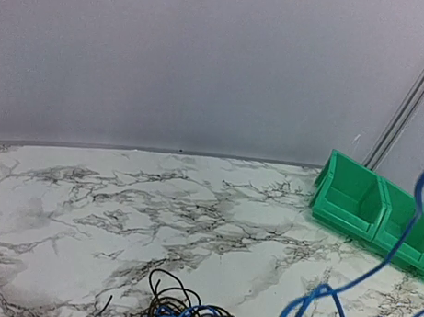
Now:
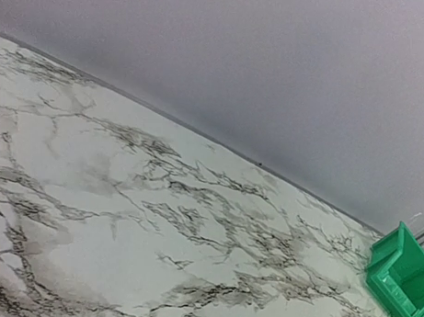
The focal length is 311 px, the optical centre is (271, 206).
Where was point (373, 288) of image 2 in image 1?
[320, 218]
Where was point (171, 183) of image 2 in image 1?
[94, 197]
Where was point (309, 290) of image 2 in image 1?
[244, 241]
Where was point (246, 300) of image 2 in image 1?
[178, 266]
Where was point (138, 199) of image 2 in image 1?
[69, 219]
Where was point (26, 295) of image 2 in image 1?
[3, 315]
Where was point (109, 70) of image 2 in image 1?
[23, 130]
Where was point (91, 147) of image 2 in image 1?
[25, 196]
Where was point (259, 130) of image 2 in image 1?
[164, 123]
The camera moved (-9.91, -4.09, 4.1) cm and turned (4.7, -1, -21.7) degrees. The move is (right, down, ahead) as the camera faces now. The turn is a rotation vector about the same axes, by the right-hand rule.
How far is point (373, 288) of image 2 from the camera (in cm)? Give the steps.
Same point in image 1: (320, 218)
Lens distortion: too large to triangulate
Depth ≈ 49.8 cm
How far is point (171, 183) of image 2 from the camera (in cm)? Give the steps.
Same point in image 1: (94, 197)
Lens distortion: too large to triangulate
Depth ≈ 32.3 cm
